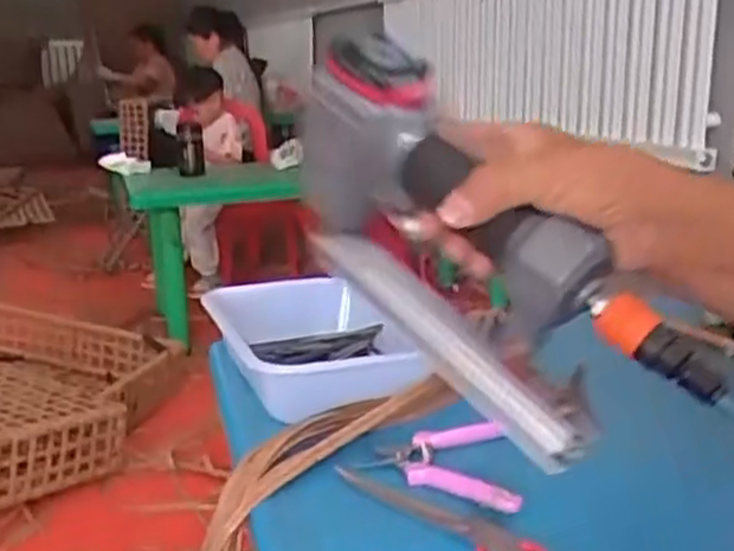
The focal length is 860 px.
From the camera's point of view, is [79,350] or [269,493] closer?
[269,493]

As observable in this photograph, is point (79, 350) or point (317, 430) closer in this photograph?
point (317, 430)

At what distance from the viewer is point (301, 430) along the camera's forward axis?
72.8 centimetres

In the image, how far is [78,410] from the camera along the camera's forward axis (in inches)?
65.56

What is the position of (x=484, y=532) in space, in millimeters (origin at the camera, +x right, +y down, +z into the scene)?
(83, 182, 614)

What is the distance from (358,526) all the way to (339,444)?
0.360ft

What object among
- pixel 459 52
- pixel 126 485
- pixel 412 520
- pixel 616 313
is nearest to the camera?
pixel 616 313

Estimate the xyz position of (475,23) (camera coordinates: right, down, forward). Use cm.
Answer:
(32.4, -75.6, 260.3)

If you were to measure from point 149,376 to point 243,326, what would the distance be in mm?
1375

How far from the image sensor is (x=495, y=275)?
47.6cm

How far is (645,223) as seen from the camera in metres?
0.45

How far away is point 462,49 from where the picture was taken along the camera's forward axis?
244.8cm

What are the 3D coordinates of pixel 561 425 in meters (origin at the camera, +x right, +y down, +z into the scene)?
(0.107, 0.083, 0.480)

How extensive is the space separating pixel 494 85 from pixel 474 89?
0.06 meters

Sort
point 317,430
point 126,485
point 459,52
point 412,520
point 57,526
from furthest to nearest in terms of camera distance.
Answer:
point 459,52 > point 126,485 > point 57,526 > point 317,430 > point 412,520

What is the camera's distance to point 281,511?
25.55 inches

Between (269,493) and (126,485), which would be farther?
(126,485)

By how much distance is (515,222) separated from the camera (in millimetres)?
453

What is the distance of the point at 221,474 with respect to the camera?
1.81 m

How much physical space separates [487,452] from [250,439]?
19.42 inches

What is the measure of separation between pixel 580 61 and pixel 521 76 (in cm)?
18.9

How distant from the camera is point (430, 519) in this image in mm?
637

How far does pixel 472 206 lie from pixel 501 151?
1.54 inches
